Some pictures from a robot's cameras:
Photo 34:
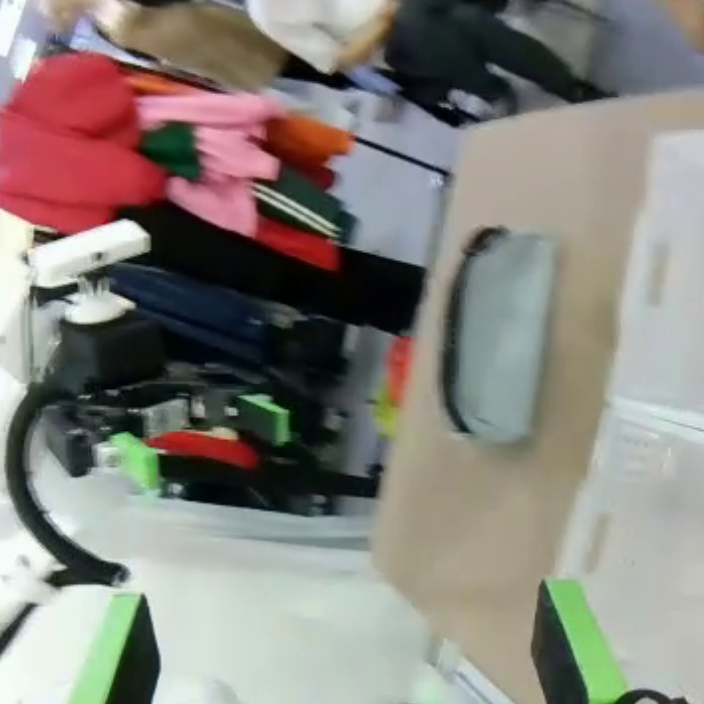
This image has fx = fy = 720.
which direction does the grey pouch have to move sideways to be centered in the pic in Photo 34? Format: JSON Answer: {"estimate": "left"}
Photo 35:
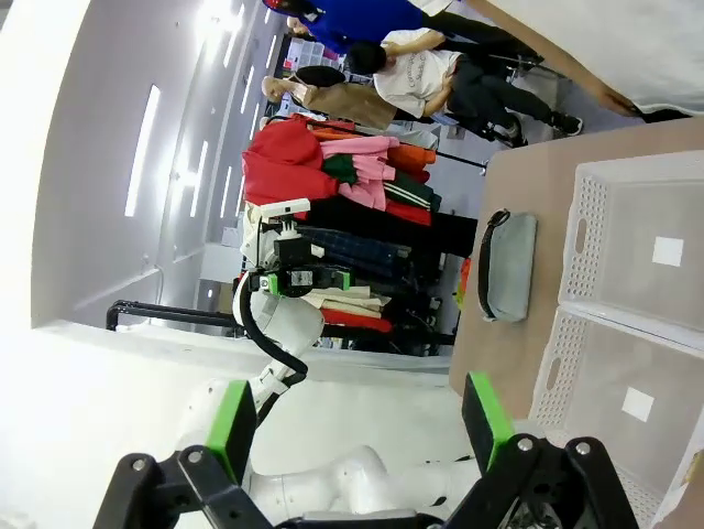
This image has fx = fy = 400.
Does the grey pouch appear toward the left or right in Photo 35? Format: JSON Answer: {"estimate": "right"}
